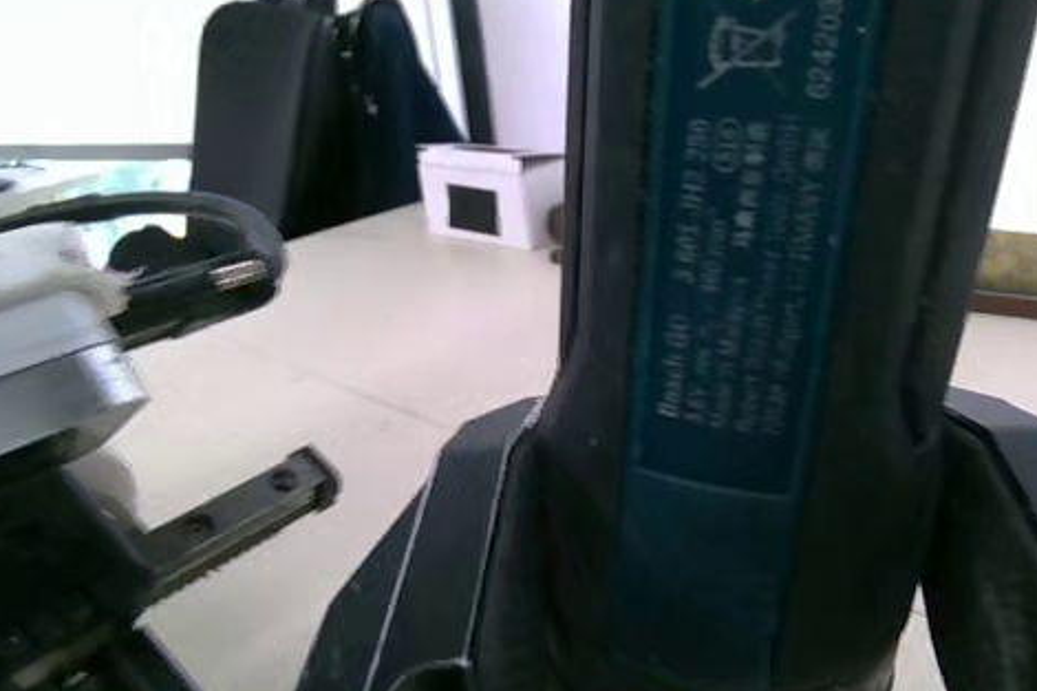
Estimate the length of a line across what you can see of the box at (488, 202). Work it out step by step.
Physical size ≈ 7.9 cm
Opposite edges: (484, 242), (494, 150)
Size in the image = √((494 − 484)² + (242 − 150)²) = 93 px
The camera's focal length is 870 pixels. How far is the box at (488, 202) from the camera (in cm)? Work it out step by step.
Distance = focal length × physical size / size in the image = 870 × 7.9 / 93 = 73.9 cm
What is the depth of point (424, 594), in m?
0.062
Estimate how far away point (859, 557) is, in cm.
7.2
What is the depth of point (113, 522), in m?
0.147
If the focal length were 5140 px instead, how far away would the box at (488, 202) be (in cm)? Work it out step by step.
Distance = focal length × physical size / size in the image = 5140 × 7.9 / 93 = 436.6 cm
